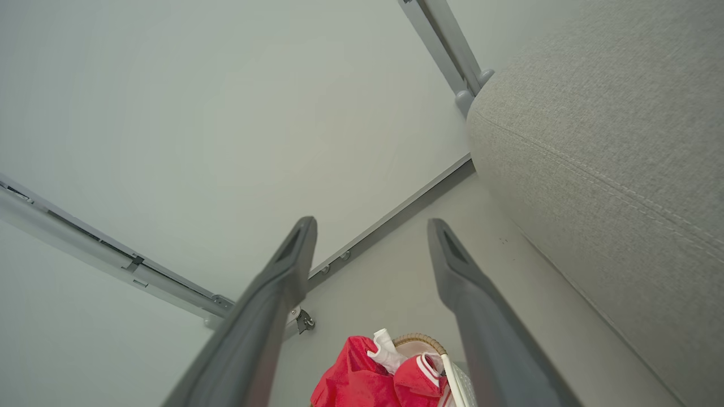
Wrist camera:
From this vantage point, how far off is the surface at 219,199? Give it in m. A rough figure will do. 0.75
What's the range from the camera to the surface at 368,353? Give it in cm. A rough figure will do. 46
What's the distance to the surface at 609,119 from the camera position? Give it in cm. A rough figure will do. 22
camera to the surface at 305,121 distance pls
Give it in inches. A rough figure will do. 26
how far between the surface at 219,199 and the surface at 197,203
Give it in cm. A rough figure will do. 6
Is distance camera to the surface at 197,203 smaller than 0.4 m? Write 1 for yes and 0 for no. 0
